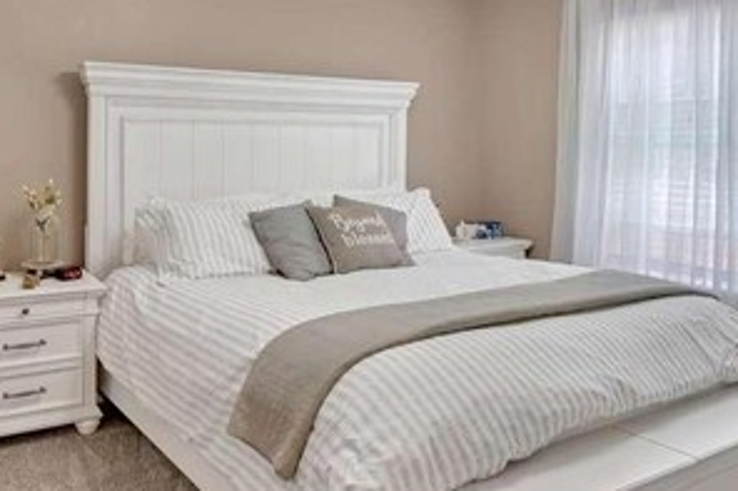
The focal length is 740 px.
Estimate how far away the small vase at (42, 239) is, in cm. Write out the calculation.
Opposite edges: (40, 216), (40, 269)
Real size ≈ 25.3 cm
Size in the image = 269 − 216 = 53 px
Depth = focal length × real size / size in the image = 740 × 25.3 / 53 = 353.2 cm
